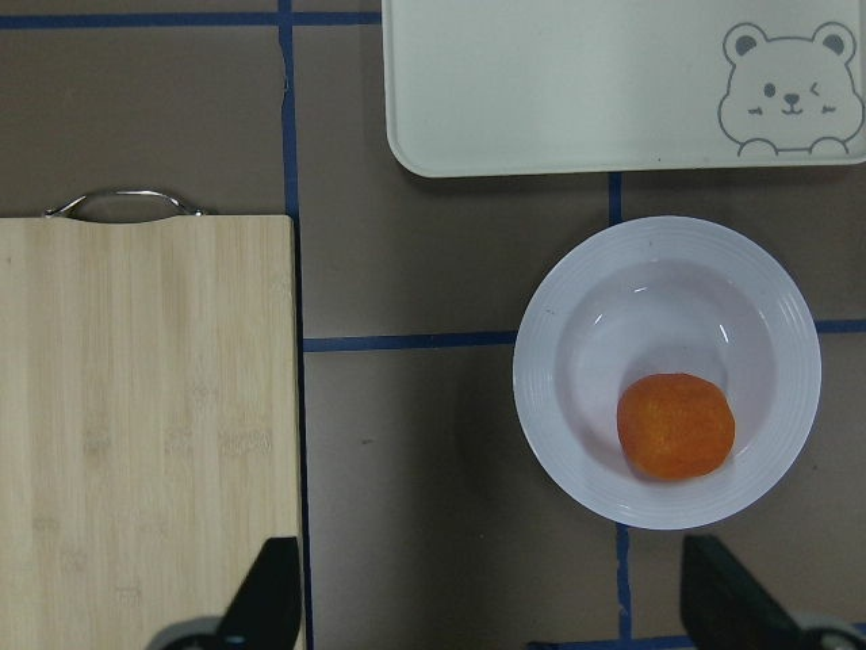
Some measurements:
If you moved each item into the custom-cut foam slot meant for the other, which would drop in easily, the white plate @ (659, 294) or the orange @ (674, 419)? The orange.
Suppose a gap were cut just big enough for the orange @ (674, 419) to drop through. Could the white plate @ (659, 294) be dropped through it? No.
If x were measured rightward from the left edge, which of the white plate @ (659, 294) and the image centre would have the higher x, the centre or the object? The object.
